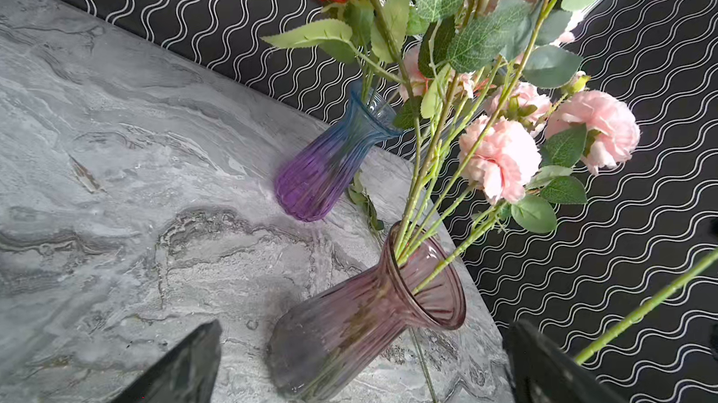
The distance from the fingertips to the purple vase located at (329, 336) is 22.0 cm.
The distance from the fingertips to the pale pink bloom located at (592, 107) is 29.1 cm.
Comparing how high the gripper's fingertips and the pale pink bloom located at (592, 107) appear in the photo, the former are lower.
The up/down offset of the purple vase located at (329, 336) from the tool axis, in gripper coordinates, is 17.5 cm down.
